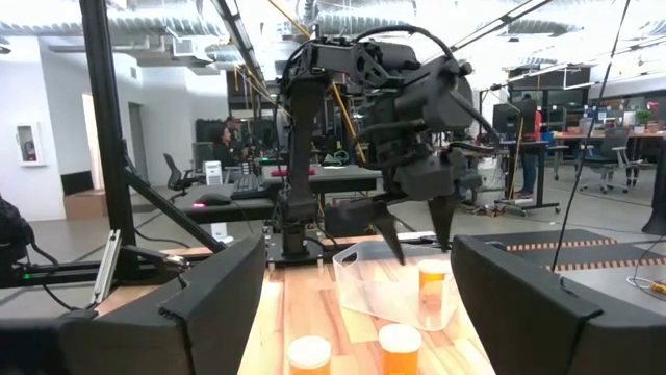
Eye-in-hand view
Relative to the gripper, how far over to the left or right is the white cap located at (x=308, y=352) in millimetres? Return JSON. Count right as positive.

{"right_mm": -35}

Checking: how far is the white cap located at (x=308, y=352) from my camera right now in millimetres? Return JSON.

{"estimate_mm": 350}

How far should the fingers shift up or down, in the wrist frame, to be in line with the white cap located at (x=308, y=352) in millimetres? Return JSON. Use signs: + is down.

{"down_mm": 227}

